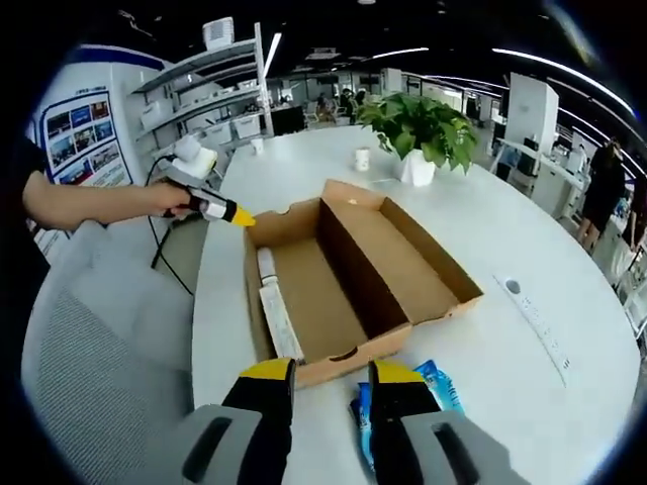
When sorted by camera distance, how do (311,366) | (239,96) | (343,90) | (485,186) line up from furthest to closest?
(343,90) → (239,96) → (485,186) → (311,366)

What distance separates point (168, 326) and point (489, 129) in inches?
255.21

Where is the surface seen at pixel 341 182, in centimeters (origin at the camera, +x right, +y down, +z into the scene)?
(1.8, -15.4, 40.3)

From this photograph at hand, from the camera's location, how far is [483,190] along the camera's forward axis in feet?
2.033

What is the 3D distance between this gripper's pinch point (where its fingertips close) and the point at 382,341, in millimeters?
87

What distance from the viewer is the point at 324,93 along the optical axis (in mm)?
4636

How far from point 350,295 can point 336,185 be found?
0.214 meters

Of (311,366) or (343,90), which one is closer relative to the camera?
(311,366)

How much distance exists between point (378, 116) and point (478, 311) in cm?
57.4

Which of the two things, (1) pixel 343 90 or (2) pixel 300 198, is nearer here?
(2) pixel 300 198

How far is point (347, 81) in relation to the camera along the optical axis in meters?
4.455

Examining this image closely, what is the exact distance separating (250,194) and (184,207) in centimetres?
39.3

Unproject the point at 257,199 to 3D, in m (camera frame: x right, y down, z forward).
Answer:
(-0.233, -0.190, 0.620)

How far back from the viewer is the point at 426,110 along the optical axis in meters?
0.427

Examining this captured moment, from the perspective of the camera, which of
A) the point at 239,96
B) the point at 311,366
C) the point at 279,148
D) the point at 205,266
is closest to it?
the point at 311,366

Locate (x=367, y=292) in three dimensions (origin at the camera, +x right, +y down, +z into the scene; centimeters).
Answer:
(5.0, 4.5, 29.4)

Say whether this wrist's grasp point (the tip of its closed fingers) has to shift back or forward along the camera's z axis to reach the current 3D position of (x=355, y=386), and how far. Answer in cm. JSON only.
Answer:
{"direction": "forward", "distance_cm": 11.1}

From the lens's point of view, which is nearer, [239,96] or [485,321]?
[485,321]

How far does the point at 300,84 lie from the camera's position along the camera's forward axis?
4.299 metres

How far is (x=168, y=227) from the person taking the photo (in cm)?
193.8

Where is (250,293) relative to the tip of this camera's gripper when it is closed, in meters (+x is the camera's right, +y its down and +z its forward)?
(-0.111, -0.015, 0.119)

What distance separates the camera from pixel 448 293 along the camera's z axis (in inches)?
12.02

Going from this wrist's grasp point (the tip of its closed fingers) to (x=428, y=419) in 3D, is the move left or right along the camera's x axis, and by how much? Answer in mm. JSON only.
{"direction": "right", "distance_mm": 22}

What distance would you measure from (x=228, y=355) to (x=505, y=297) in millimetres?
494

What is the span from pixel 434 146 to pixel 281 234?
0.455 meters

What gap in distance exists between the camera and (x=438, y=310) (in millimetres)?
259

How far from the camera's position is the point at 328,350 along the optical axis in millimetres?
274
